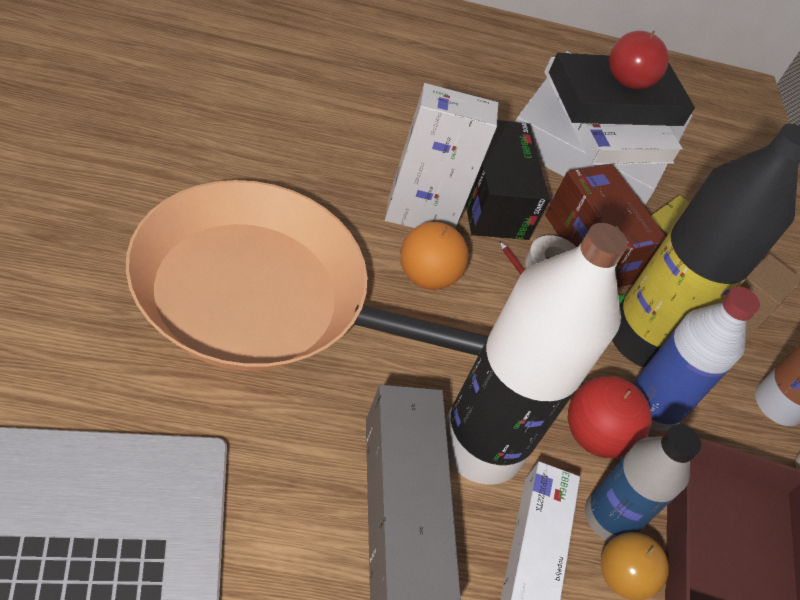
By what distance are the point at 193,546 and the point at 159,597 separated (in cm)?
5.0

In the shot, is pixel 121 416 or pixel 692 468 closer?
pixel 121 416

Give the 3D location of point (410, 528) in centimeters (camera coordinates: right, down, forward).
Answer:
(0.9, 19.0, 75.1)

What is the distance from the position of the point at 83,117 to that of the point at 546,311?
63.5cm

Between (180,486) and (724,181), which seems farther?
(724,181)

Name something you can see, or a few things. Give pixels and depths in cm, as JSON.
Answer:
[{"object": "pan", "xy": [258, 278], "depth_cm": 95.3}, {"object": "box", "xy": [508, 186], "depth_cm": 102.9}]

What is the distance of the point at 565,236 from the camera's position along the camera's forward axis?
1089mm

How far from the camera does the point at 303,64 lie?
1192 millimetres

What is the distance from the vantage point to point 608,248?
0.651m

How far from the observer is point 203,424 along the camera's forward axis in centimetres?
84.0

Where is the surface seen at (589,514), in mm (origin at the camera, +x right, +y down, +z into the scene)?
(181, 205, 865)

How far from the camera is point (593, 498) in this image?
86.1cm

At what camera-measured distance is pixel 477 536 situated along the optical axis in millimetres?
834

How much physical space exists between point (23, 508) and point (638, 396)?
0.565 meters

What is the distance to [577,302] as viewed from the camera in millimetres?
676

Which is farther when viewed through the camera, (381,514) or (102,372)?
(102,372)

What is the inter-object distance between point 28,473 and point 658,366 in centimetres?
59.7

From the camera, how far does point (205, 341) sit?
891mm
